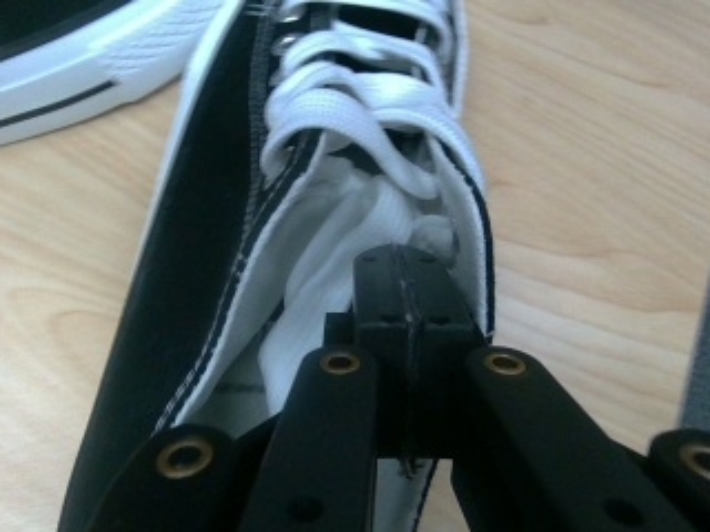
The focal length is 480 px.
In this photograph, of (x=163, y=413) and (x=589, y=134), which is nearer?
(x=163, y=413)

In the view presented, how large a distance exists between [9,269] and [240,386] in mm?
88

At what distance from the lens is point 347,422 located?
6.2 cm

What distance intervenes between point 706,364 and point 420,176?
1019mm

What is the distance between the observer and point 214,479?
0.179ft

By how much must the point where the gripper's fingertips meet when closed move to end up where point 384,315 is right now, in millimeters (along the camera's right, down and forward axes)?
(-1, 2, -27)

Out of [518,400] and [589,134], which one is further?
[589,134]

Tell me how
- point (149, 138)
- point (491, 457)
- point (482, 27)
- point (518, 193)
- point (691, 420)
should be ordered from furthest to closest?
1. point (691, 420)
2. point (482, 27)
3. point (518, 193)
4. point (149, 138)
5. point (491, 457)

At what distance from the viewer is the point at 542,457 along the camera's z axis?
5.6 centimetres

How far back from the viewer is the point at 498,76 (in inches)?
8.40

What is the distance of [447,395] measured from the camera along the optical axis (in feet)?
0.27

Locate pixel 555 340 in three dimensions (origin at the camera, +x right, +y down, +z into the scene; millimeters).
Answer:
(73, 27, 177)

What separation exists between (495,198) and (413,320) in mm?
122

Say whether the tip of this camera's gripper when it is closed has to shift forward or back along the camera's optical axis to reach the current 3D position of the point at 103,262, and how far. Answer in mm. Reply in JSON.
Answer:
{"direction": "forward", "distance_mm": 42}

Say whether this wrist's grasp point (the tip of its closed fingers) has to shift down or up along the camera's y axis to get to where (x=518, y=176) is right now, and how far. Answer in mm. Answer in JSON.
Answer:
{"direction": "up", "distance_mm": 43}

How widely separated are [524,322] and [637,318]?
0.05m

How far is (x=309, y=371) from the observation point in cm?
7.3

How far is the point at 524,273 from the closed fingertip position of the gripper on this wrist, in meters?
0.09

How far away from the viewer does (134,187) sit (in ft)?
0.54

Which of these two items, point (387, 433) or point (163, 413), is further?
point (163, 413)

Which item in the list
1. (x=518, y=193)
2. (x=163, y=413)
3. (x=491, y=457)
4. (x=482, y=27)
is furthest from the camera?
(x=482, y=27)

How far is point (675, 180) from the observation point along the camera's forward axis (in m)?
0.21

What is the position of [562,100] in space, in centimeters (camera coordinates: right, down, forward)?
(9.2, -7.4, 21.6)

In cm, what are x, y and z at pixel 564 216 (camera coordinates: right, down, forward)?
(8.4, -2.0, 19.5)

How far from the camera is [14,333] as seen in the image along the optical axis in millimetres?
142

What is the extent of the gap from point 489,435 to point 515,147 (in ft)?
0.53

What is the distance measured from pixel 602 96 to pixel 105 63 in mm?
205
